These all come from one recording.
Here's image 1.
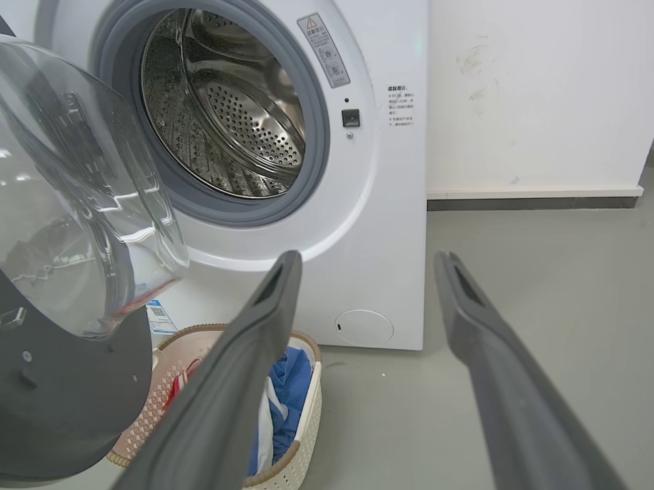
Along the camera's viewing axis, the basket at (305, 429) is 45.4 cm out.
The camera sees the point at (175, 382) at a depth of 63.5 cm.
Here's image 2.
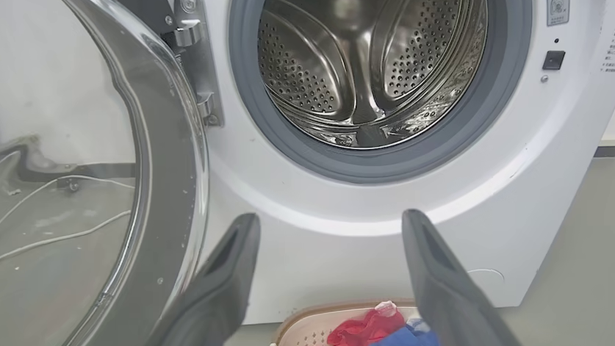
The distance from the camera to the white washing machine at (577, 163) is 46.3 cm.
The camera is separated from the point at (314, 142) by 50.0 cm.
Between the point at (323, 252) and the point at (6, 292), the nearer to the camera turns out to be the point at (6, 292).
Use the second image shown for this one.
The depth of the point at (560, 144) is 44.7 cm.
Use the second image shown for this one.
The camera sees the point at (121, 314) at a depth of 32.5 cm.
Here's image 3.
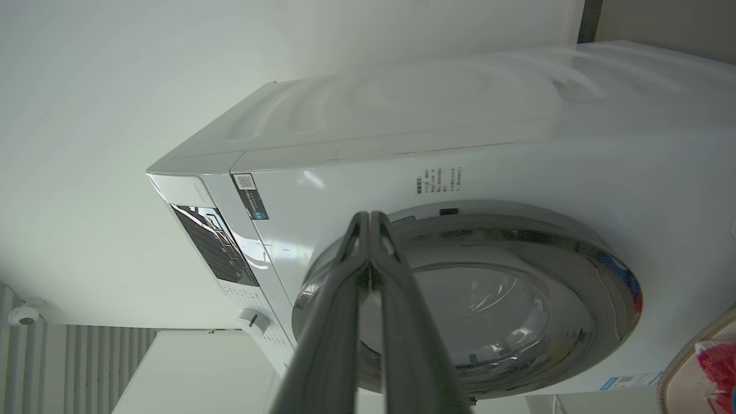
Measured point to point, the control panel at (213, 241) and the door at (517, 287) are 47.8 cm apart.
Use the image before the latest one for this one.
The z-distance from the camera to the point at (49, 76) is 24.7 cm.
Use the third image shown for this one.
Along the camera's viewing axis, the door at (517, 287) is 46.1 cm out.
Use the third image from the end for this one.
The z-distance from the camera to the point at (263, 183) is 89.3 cm.
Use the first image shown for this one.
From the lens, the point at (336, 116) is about 44.1 cm away.
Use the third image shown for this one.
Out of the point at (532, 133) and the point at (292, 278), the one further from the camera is the point at (292, 278).
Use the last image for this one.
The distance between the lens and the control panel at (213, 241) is 40.4 cm.
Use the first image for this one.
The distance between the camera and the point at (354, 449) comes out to 56.8 cm.
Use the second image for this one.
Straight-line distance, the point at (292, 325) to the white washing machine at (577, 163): 46.5 cm.
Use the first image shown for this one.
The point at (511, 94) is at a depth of 87.0 cm.
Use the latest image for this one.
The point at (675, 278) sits 38.1 cm from the camera.
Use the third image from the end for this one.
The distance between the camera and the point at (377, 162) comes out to 44.6 cm.
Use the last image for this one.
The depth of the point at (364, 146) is 33.7 cm.
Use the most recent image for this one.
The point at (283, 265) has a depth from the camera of 41.0 cm.
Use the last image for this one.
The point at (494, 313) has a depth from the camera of 50.2 cm.
